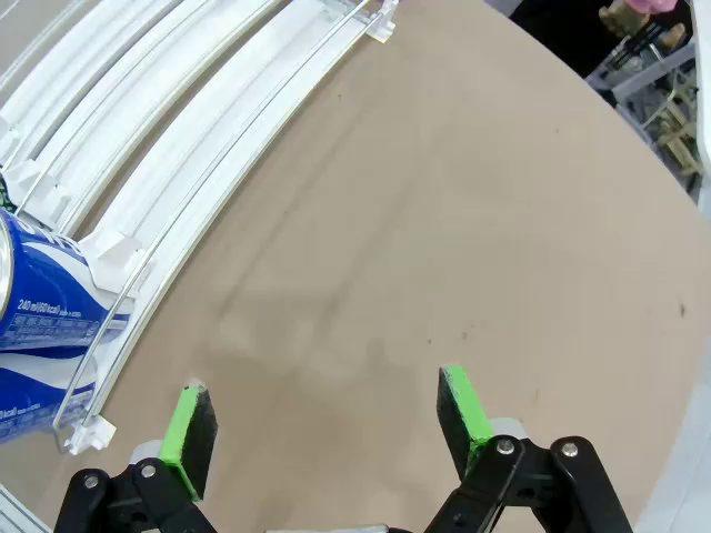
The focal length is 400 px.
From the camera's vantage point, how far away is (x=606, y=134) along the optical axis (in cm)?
27.3

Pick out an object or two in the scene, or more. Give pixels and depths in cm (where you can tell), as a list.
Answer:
- blue can (46,289)
- rack (222,123): 28.1 cm

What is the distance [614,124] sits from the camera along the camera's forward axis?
27.5 centimetres

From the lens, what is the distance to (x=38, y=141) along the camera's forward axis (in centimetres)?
29.8

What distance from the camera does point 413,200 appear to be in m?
0.268

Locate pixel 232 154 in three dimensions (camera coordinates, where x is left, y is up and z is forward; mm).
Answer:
(84, 90, 275)

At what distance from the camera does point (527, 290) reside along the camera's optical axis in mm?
255

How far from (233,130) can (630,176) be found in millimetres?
315

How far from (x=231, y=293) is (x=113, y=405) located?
4.99 inches

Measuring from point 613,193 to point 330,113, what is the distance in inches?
8.93

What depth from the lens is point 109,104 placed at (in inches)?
11.73

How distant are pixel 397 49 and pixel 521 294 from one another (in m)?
0.213

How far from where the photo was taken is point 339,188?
0.270 metres

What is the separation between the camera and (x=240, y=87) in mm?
286

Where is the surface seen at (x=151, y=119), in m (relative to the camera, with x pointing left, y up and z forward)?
(0.162, 0.131, 0.287)
